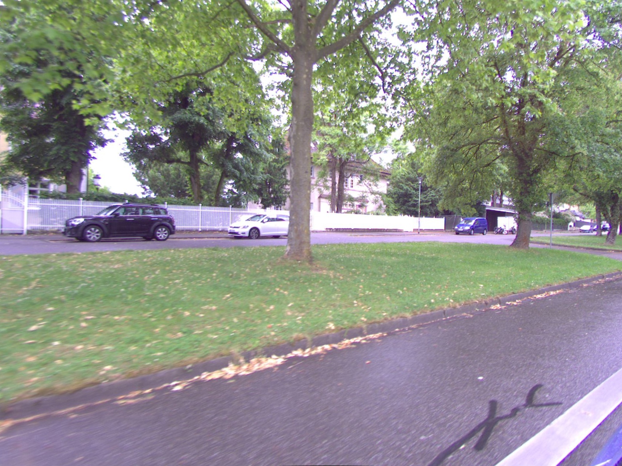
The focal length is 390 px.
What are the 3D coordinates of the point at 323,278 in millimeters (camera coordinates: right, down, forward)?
(274, 937, 8201)

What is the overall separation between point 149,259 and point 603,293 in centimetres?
1086

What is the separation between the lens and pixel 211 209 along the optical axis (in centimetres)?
2466

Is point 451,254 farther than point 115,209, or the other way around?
point 115,209

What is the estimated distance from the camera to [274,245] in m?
14.2

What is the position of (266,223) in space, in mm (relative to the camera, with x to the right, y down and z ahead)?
(-2415, -503, 21224)

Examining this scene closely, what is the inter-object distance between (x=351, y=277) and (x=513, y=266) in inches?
255

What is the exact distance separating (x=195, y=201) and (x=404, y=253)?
1694 centimetres

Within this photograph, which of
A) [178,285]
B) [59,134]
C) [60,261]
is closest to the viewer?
[178,285]

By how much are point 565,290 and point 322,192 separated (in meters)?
31.9

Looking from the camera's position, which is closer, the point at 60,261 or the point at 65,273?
the point at 65,273

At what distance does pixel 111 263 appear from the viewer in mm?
8877

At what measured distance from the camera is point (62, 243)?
45.7ft

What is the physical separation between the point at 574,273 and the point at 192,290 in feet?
35.8

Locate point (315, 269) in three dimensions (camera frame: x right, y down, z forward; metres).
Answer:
(0.12, 0.81, 8.91)

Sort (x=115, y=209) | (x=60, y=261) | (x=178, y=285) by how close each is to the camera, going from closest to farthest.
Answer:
1. (x=178, y=285)
2. (x=60, y=261)
3. (x=115, y=209)

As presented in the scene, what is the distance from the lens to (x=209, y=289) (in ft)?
22.8

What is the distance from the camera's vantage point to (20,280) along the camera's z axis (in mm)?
6766

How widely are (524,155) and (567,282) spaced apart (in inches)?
346

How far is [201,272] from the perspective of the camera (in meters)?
8.17

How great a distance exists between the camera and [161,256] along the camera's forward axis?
10.1 metres

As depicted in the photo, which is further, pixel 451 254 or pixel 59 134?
pixel 59 134

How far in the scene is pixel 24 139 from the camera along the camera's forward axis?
21.6 m
